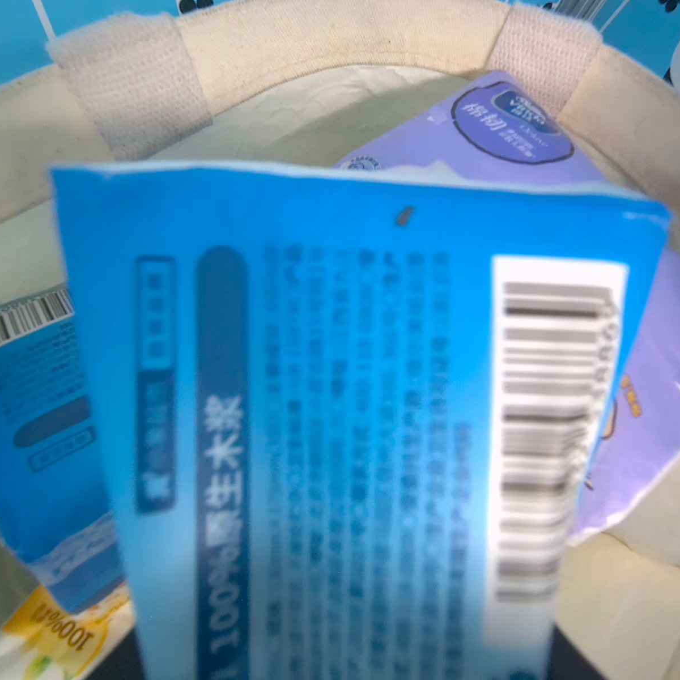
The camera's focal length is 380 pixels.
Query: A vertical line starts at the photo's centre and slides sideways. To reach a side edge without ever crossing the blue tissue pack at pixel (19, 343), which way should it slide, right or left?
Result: right
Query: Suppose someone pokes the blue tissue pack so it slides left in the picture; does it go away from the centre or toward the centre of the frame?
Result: away from the centre
